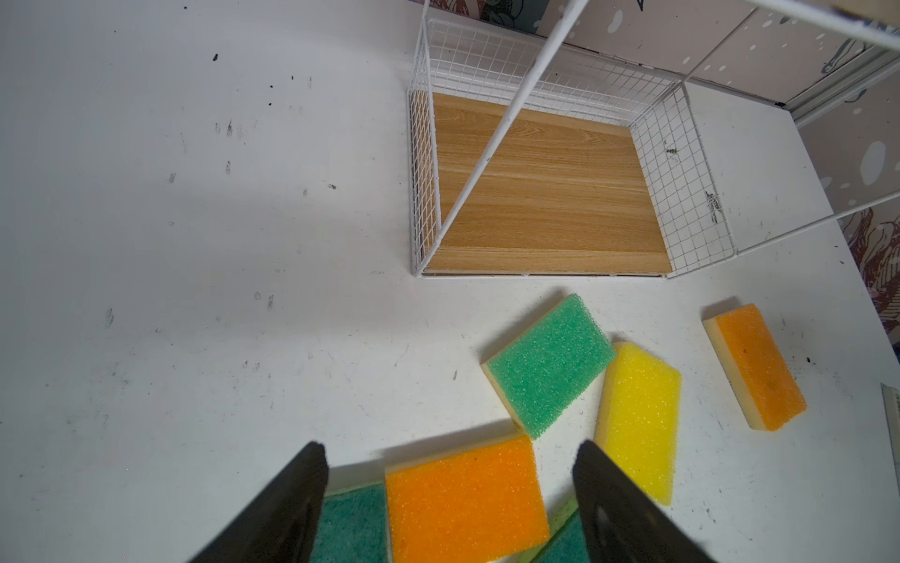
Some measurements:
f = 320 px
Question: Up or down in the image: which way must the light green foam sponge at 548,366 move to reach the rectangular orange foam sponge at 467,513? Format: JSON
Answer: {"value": "down"}

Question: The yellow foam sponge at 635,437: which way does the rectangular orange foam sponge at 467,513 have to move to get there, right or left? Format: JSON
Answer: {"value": "right"}

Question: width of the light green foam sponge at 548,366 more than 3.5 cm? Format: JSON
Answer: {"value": true}

